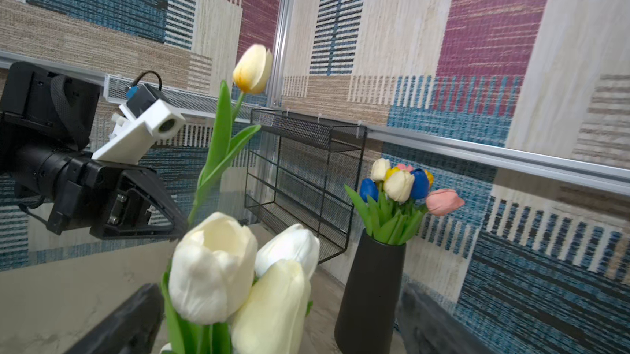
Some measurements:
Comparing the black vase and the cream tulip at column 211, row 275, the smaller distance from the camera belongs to the cream tulip.
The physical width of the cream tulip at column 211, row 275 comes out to 34 mm.
